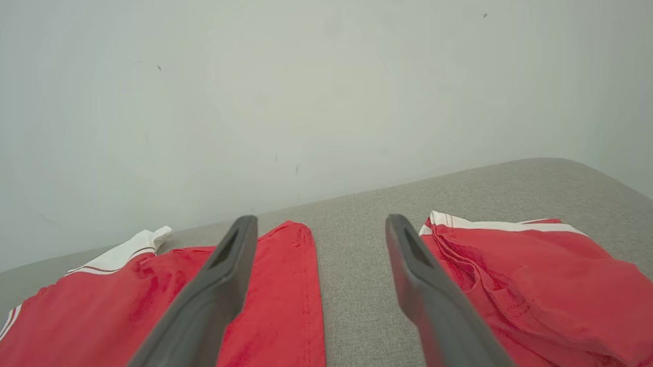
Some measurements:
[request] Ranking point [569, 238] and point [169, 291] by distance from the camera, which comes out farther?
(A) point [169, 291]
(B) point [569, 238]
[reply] A
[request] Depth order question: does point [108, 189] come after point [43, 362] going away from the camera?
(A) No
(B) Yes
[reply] B
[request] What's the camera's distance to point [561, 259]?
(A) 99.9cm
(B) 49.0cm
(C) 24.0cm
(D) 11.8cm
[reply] C
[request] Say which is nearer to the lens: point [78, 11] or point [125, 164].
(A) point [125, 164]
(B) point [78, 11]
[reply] B
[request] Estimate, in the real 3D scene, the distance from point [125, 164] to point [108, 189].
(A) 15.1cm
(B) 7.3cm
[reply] B
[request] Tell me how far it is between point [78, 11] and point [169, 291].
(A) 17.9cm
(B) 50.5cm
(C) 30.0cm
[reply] B
